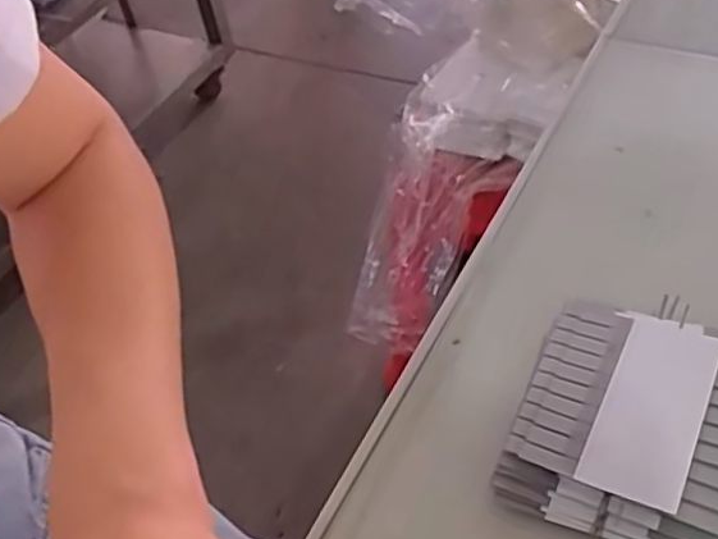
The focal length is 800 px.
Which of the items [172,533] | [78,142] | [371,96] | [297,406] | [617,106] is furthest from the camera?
[371,96]

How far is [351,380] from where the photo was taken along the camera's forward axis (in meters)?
1.287

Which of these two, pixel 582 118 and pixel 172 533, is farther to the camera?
pixel 582 118

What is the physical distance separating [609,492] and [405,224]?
0.522 meters

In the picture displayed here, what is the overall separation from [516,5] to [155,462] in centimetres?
67.9

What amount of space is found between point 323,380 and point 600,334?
40.05 inches

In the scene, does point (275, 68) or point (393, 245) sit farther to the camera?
point (275, 68)

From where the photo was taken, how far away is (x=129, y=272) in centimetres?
35.2

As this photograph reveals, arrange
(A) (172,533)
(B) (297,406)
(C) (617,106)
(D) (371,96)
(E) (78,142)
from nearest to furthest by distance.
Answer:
(A) (172,533)
(E) (78,142)
(C) (617,106)
(B) (297,406)
(D) (371,96)

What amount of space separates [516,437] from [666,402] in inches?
2.23

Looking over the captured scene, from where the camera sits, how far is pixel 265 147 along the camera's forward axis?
1.952 meters

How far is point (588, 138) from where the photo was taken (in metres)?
0.406

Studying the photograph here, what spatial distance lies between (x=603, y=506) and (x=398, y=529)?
72 millimetres

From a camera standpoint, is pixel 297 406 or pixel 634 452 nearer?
pixel 634 452

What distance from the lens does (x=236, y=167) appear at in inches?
77.32

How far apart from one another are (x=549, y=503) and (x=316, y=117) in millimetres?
1712

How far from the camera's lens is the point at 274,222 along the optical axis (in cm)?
188.6

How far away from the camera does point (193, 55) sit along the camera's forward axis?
5.947 ft

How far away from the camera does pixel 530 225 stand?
14.98 inches

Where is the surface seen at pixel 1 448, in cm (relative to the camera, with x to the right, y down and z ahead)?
(-17.8, 9.0, 41.2)

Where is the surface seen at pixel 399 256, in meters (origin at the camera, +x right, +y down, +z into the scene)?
(0.041, -0.013, 0.789)

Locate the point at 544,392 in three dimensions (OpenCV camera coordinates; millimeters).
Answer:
(71, 47, 300)

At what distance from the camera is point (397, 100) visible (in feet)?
6.057
